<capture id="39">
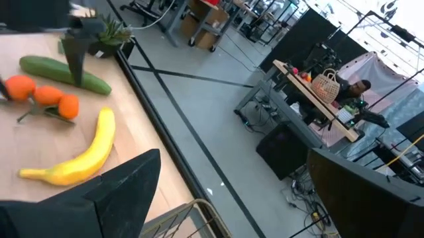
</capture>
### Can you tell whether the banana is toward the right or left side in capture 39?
left

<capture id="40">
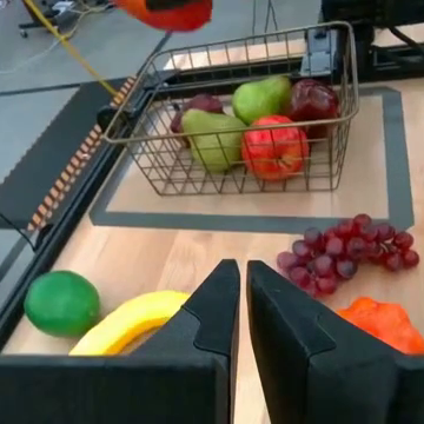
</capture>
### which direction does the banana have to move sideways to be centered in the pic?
right

